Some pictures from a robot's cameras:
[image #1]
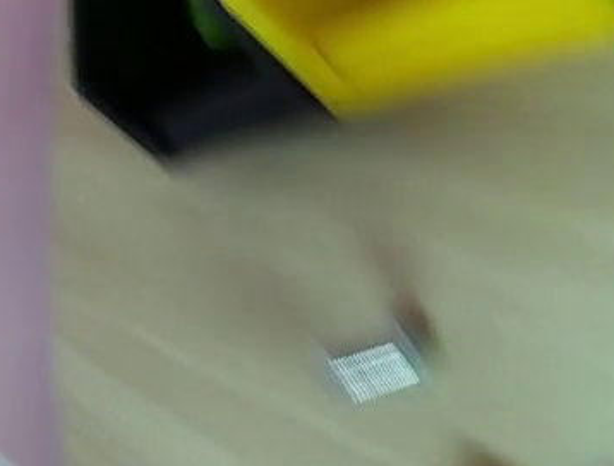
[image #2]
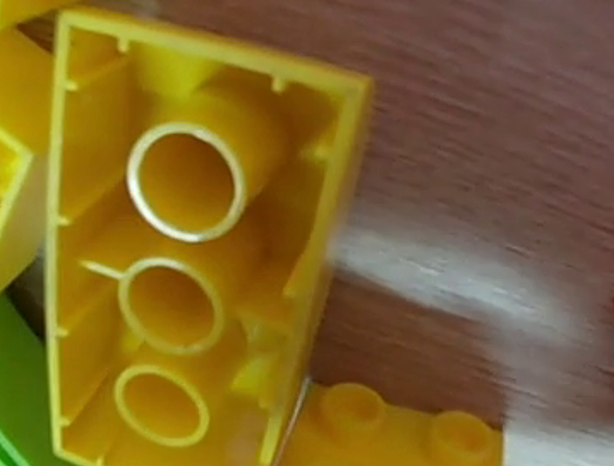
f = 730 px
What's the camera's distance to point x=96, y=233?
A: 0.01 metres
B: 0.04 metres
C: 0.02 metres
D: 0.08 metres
D
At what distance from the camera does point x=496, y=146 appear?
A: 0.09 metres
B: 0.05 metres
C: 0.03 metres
A
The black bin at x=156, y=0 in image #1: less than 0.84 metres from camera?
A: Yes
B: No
A
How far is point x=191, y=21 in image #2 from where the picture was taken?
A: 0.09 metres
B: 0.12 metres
A
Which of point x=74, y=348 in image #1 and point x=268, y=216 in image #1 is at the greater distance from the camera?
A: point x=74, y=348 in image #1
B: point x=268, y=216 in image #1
A
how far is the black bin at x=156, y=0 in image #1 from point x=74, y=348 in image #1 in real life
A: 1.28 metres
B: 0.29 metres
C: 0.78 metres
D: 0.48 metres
B
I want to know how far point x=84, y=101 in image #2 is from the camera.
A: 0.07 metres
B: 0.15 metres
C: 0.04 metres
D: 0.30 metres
A
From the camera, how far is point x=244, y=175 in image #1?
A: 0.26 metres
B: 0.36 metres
B
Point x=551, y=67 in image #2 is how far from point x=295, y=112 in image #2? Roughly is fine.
0.03 metres
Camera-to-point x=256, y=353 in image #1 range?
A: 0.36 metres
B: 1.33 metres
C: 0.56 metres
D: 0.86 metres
A
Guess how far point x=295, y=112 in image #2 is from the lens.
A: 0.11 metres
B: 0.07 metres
B
